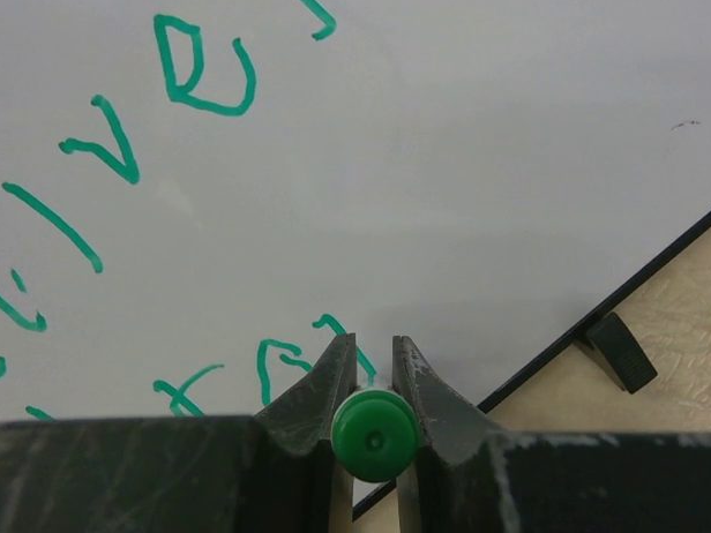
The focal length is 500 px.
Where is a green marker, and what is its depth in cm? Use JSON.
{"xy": [375, 434], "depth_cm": 7.9}
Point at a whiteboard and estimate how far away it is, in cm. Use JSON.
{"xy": [219, 170], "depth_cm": 13.8}
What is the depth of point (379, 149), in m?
0.142
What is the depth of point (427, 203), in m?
0.150
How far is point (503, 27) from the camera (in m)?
0.137
